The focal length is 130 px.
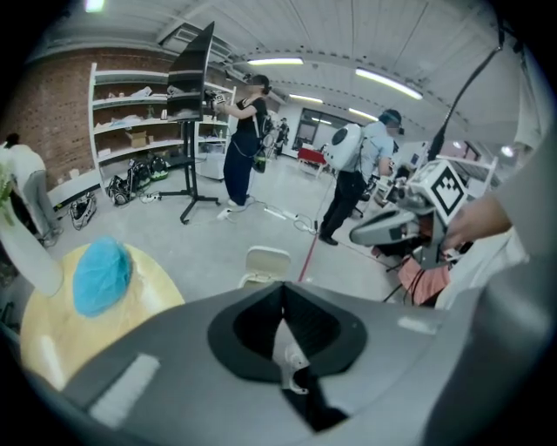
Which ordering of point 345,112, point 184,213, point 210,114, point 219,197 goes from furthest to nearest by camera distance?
point 345,112, point 210,114, point 219,197, point 184,213

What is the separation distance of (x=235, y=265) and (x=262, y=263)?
2.082ft

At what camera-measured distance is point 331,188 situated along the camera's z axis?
3509 millimetres

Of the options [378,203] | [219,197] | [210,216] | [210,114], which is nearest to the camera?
[210,216]

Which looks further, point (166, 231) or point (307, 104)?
point (307, 104)

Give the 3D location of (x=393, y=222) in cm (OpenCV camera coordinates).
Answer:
(15.9, 0.8, 15.0)

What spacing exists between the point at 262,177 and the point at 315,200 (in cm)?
131.2

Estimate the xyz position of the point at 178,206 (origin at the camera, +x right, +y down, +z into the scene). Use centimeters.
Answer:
(-130.6, -13.9, 144.4)

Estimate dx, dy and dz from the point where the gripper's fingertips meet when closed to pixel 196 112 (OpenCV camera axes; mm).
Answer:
(-596, -784, 571)

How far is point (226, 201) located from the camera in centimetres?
178.1

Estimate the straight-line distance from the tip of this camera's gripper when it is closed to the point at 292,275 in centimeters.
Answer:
110.5

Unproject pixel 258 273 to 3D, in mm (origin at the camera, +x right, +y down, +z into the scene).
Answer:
(-105, 281, 609)

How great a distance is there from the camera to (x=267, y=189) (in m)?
2.42

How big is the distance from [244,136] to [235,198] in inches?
31.08

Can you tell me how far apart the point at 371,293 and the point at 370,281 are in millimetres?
149

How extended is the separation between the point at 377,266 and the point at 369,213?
5.683ft

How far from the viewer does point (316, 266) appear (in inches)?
49.14

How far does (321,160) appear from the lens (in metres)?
3.61

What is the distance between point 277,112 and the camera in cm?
523.3

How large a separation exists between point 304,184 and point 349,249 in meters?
2.06

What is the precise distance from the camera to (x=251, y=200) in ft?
6.44

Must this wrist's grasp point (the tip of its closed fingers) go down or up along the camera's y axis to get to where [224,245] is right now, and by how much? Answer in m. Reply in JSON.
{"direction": "down", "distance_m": 0.220}

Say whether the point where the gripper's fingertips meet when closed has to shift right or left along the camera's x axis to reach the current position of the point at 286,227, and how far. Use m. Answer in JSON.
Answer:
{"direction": "right", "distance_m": 0.074}

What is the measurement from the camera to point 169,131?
2031mm

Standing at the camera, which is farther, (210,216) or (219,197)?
(219,197)

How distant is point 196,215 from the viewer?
140.0cm

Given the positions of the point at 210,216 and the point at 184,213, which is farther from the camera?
the point at 210,216
